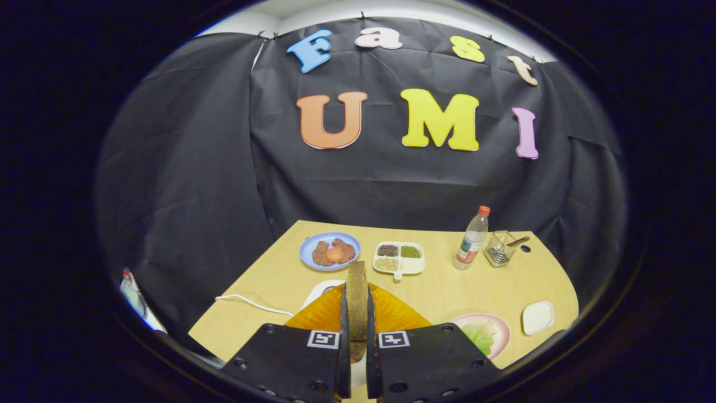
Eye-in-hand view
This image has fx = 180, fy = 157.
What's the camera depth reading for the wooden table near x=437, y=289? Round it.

42 cm.

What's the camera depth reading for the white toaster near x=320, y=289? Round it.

39 cm.

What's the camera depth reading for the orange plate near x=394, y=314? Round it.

9 cm.

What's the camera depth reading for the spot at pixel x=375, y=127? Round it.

71 cm.

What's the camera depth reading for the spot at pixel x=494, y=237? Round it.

49 cm.

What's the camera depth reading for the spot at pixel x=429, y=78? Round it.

56 cm.

